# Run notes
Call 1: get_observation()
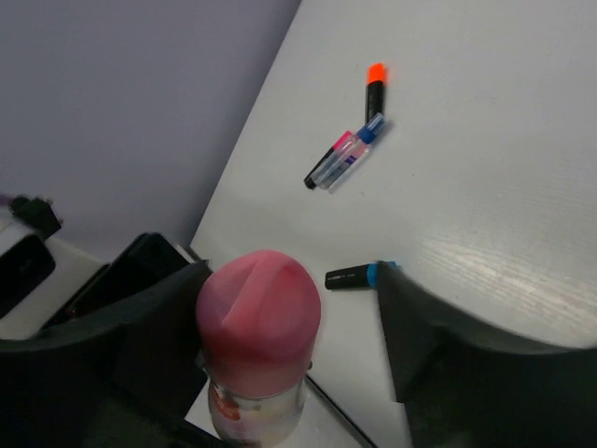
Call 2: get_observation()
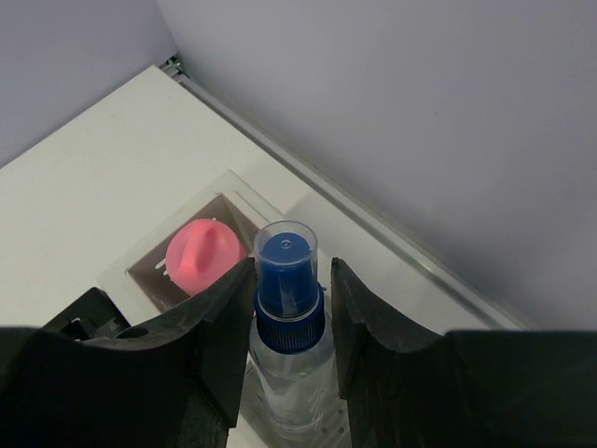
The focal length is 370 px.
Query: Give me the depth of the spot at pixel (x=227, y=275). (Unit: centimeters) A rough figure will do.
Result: 12 cm.
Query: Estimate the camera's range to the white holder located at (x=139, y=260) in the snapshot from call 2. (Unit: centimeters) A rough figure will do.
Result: 22 cm.
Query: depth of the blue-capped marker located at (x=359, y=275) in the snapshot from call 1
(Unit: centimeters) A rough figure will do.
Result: 43 cm.
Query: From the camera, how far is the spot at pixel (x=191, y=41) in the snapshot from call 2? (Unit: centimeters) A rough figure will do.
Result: 43 cm.
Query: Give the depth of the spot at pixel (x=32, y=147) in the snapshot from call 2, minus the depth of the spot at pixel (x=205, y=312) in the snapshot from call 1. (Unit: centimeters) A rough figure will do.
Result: 31 cm.
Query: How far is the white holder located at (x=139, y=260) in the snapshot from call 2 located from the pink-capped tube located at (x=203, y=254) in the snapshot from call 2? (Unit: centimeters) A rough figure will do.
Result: 6 cm.
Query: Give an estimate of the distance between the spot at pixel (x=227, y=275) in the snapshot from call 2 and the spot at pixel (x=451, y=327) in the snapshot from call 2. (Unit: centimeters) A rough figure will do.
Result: 26 cm.
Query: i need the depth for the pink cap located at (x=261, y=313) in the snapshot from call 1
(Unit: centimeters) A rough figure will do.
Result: 12 cm.
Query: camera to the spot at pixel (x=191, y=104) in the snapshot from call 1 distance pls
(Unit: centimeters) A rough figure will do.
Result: 80 cm.
